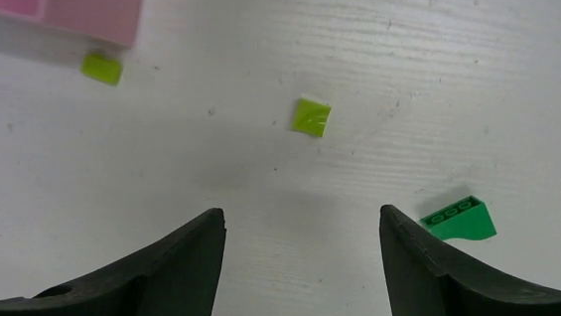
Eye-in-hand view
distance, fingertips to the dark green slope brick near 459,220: 3.8 inches
